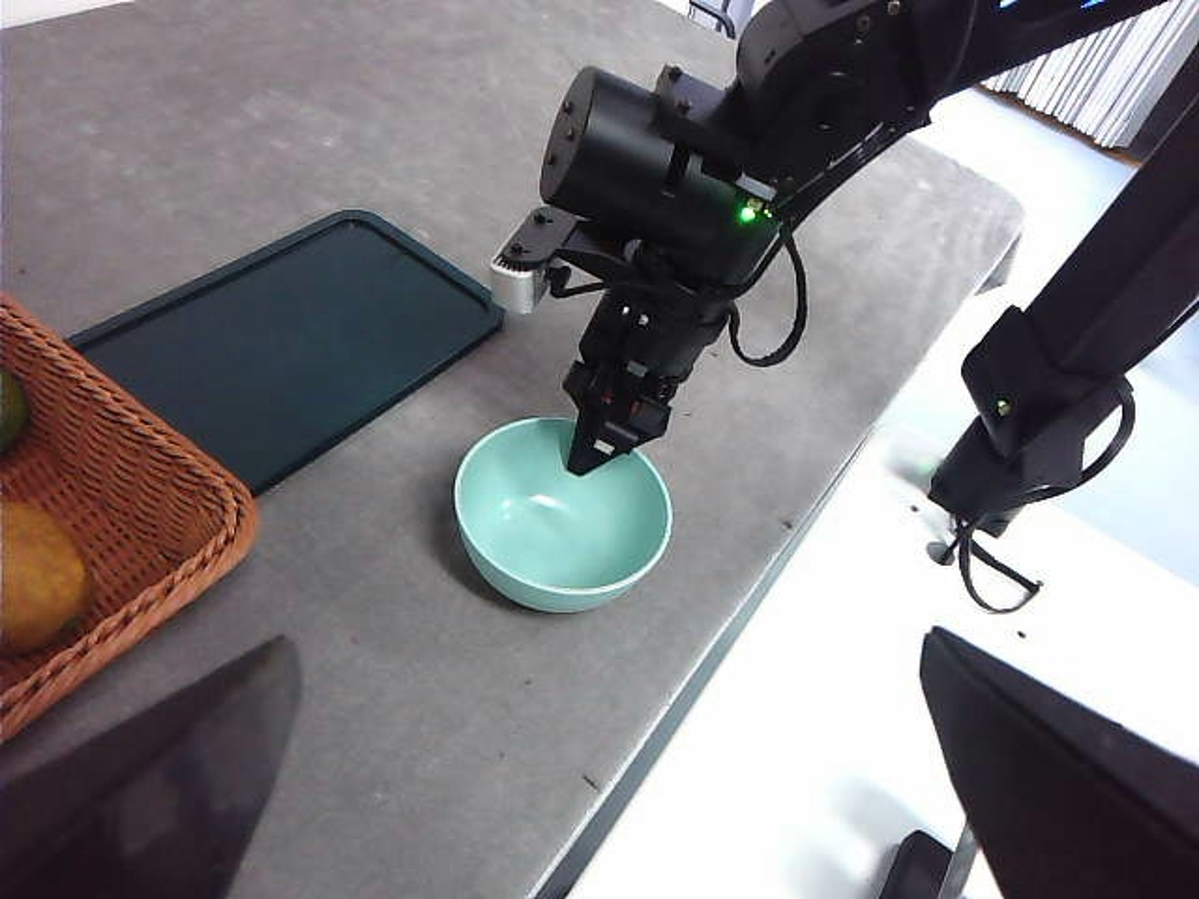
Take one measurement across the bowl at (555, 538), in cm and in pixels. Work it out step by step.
Physical span ~ 12.2 cm
Opposite edges: (459, 471), (652, 563)
Span in the image = sqrt((652 - 459)**2 + (563 - 471)**2) = 214 px
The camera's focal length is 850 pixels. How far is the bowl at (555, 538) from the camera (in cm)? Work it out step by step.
Distance = focal length * physical span / span in the image = 850 * 12.2 / 214 = 48.5 cm
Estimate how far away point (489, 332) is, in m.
0.615
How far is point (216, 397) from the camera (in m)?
0.522
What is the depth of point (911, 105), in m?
0.349
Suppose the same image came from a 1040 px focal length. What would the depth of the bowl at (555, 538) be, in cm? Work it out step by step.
Distance = focal length * physical span / span in the image = 1040 * 12.2 / 214 = 59.3 cm
